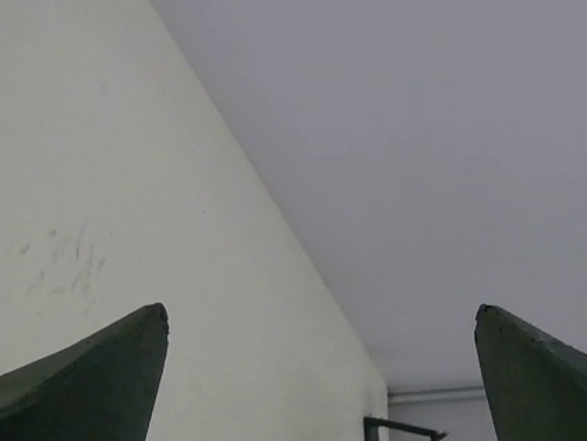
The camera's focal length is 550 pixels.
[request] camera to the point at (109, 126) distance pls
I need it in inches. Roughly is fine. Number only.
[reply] 14
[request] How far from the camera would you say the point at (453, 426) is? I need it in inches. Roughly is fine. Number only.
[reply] 40
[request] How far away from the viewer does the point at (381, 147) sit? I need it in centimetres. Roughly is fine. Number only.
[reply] 55
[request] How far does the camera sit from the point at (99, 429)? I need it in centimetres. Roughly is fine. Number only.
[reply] 11
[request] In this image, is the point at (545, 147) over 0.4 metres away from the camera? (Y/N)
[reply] Y
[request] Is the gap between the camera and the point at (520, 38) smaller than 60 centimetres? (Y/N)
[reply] Y
